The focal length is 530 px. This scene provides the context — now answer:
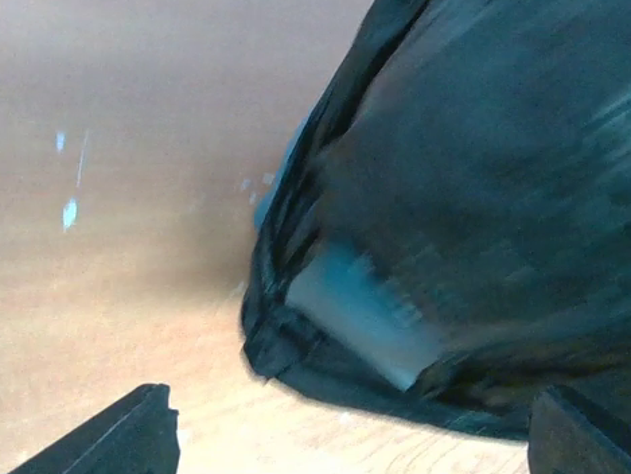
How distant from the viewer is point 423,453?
0.332 metres

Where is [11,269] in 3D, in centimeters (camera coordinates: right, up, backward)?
(-13.8, -1.5, -24.7)

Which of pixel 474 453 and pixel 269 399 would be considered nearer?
pixel 269 399

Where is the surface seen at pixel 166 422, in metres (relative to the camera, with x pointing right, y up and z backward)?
(-0.026, -0.032, -0.093)

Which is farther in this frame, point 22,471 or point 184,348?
point 184,348

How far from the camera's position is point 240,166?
32.5 centimetres

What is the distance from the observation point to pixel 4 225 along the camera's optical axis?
250mm

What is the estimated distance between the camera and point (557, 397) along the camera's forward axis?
8.1 centimetres

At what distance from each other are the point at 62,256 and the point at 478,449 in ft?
0.937

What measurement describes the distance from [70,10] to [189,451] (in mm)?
246

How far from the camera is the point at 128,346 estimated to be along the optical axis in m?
0.263

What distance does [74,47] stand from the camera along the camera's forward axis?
292 mm

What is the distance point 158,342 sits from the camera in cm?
27.0

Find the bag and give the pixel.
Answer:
[553, 144]

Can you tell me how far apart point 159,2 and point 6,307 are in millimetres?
202

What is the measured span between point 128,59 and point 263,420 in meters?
0.217

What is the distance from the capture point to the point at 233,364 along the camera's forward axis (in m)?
0.287

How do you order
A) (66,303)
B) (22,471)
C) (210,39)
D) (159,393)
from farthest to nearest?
(210,39) > (66,303) > (159,393) > (22,471)
